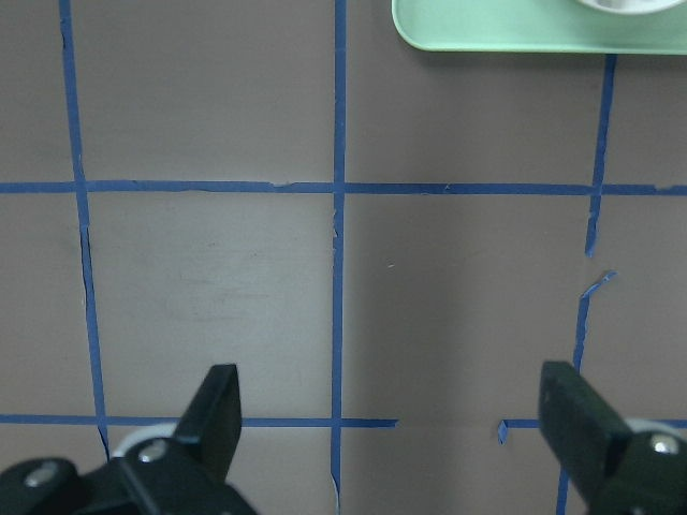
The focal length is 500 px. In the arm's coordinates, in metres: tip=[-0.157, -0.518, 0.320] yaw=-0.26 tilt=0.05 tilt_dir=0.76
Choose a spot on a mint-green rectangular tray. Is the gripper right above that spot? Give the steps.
Mint-green rectangular tray: pixel (449, 26)
Spot straight below the gripper: (364, 242)
Gap right in the picture: about 0.075 m
Gap up in the picture: about 0.185 m
Picture right, in the arm's axes = (cos(yaw), sin(yaw)) = (cos(-0.26), sin(-0.26)) = (0.966, -0.257)
Picture up, in the arm's axes = (-sin(yaw), cos(yaw)) = (0.257, 0.966)
Move = gap right * picture right + gap up * picture up = 0.075 * (0.966, -0.257) + 0.185 * (0.257, 0.966) = (0.120, 0.159) m
Goal = tip + move = (-0.157, -0.518) + (0.120, 0.159) = (-0.037, -0.359) m
Distance to move = sqrt(0.120^2 + 0.159^2) = 0.199 m
Lined up (within 0.02 m)? 0.199 >= 0.02, so no
